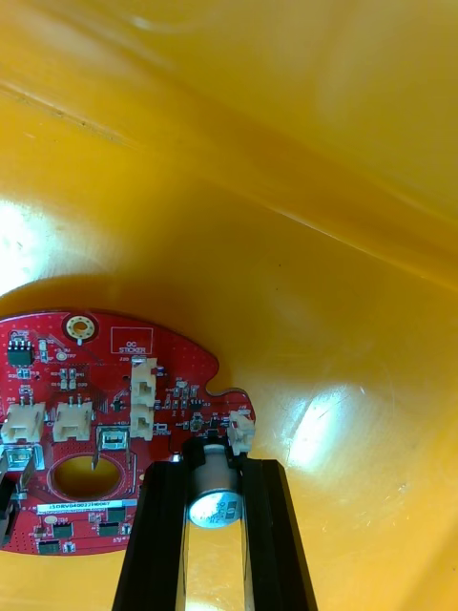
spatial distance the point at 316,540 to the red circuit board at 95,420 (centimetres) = 10.1
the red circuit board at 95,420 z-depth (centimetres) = 9.7
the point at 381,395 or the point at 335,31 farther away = point at 381,395
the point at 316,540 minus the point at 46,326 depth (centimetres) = 5.4
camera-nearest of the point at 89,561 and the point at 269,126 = point at 269,126
